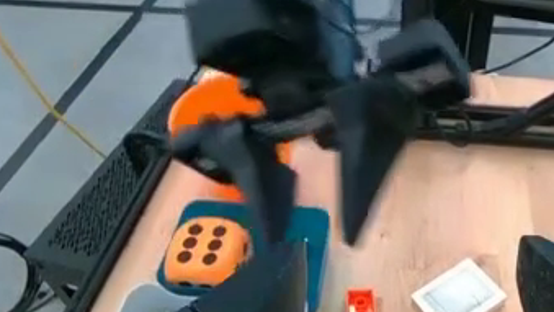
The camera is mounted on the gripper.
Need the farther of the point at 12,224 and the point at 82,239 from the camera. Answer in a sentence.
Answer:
That would be the point at 12,224.
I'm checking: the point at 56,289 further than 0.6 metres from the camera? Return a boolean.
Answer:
True
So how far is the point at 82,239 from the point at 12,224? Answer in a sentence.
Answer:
My estimate is 0.945 metres.
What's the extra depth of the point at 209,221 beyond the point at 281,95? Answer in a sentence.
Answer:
My estimate is 0.331 metres.
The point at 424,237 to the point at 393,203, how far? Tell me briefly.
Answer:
Straight line: 0.071 metres.
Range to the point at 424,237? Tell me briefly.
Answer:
0.675 metres or so.
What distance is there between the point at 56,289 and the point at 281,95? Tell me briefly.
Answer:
Roughly 1.039 metres.
